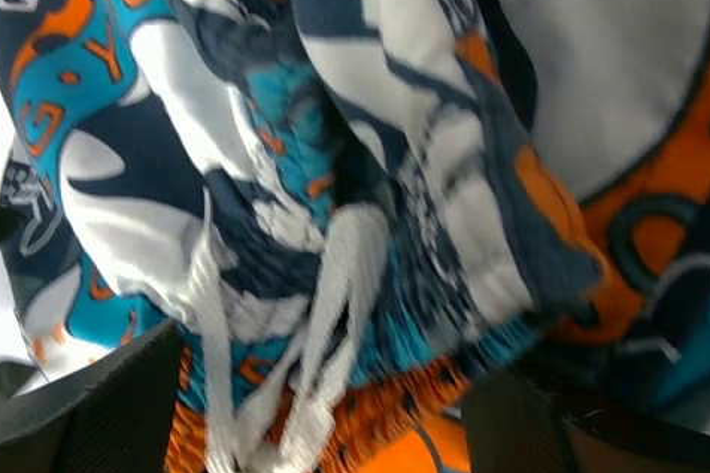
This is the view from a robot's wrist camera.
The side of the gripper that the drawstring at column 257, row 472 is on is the left.
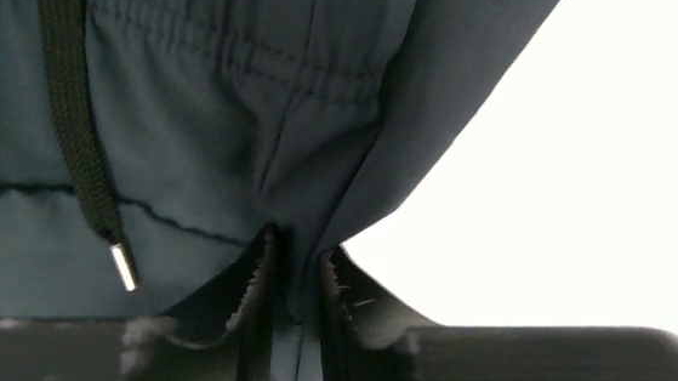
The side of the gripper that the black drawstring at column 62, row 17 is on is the left.
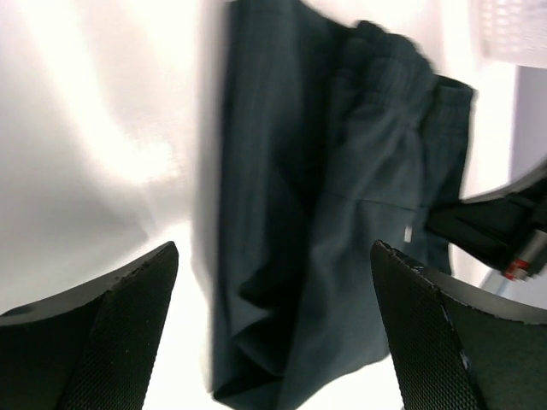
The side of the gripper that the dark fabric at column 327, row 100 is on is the right.
